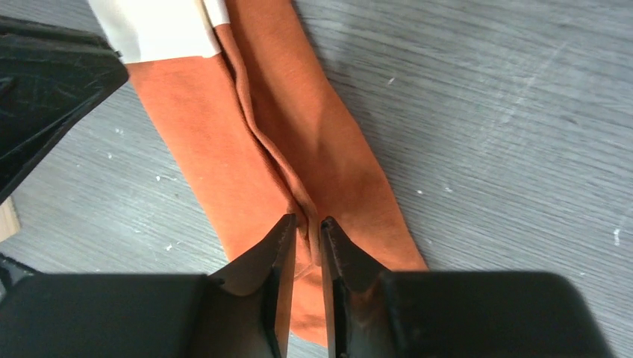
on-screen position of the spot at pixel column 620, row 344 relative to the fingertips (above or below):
below
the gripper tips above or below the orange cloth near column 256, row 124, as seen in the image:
below
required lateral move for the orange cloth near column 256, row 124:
left
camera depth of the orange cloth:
139 millimetres
